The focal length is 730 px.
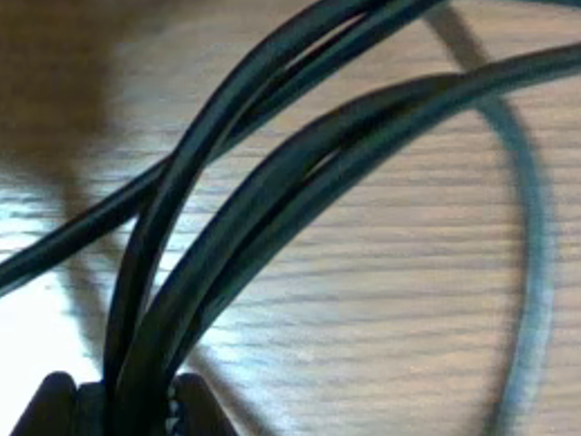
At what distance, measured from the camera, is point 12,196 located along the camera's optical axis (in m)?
0.12

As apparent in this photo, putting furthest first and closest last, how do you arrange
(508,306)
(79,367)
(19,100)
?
(508,306)
(79,367)
(19,100)

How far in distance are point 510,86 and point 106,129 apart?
73 mm

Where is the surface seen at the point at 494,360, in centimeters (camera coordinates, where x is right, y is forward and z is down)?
(4.1, 17.0, 3.0)

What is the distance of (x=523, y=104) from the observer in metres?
0.14

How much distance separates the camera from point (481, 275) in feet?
0.52

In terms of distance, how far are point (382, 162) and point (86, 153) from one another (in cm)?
5.2

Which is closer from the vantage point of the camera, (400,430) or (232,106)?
(232,106)

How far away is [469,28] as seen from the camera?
134 millimetres

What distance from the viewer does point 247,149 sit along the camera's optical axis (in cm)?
12.6

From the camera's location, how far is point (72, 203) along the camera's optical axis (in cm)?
11.9

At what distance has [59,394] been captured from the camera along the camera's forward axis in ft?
0.28

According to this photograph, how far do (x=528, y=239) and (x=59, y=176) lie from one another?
95 millimetres

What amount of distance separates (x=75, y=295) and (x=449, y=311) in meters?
0.08

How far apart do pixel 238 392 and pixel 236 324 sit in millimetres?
16

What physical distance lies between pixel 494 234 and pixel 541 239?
0.44 inches

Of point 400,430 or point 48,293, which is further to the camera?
point 400,430

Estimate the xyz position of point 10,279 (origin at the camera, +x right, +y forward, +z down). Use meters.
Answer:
(-0.048, 0.120, 0.011)

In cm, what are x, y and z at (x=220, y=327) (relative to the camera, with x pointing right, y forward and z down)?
(-1.4, 14.0, 2.0)

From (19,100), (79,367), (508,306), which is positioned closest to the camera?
(19,100)

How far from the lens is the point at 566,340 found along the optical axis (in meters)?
0.17

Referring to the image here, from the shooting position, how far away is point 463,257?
0.15m

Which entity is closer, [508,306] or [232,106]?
[232,106]
